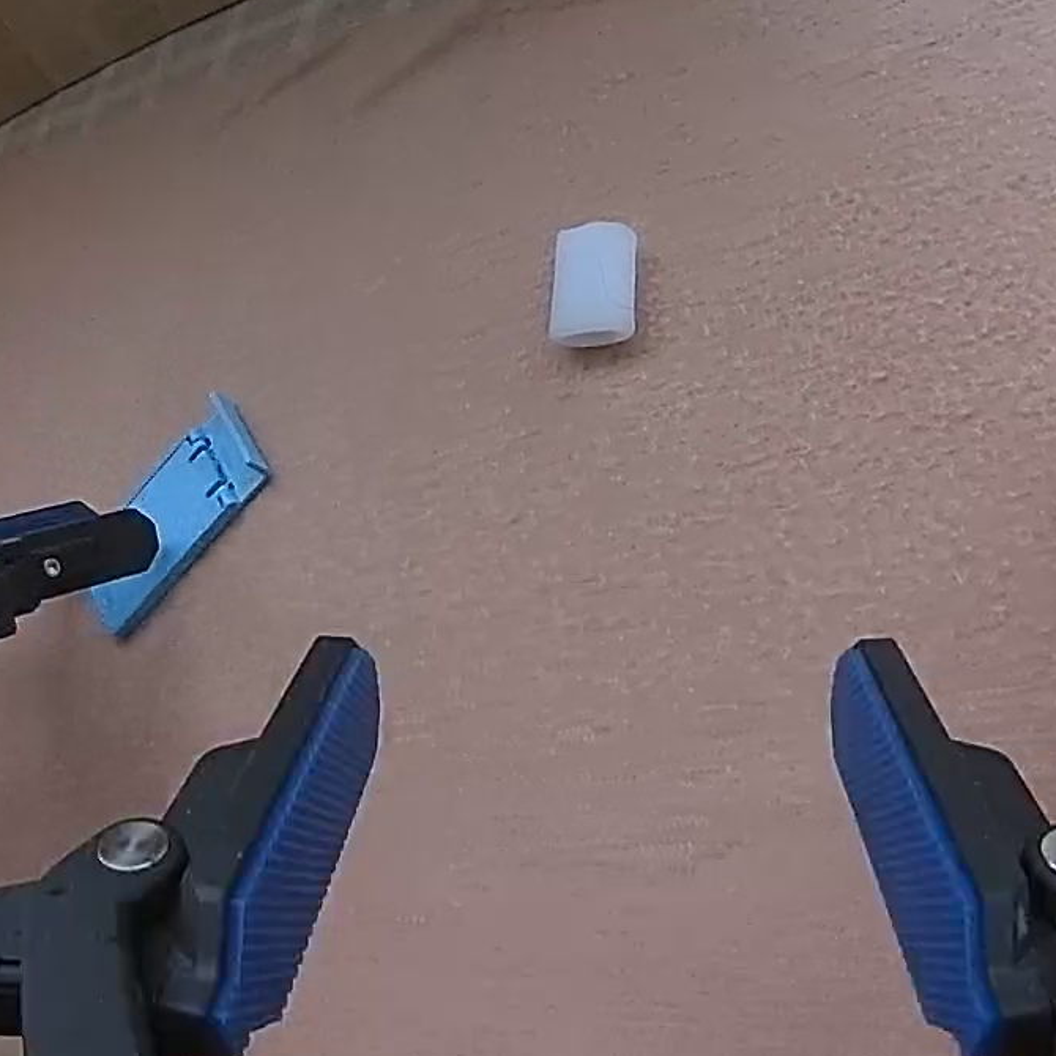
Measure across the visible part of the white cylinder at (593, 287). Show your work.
True span ≈ 3.3 cm
Endpoints: (593, 221), (593, 349)
Span in the image = 349 - 221 = 128 px
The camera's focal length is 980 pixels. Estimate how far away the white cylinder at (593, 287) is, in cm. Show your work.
Distance = focal length * true span / span in the image = 980 * 3.3 / 128 = 25.3 cm
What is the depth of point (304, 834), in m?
0.086
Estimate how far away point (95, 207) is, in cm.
37.7
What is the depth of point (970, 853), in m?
0.074
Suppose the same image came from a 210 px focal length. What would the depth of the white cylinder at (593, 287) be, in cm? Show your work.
Distance = focal length * true span / span in the image = 210 * 3.3 / 128 = 5.4 cm
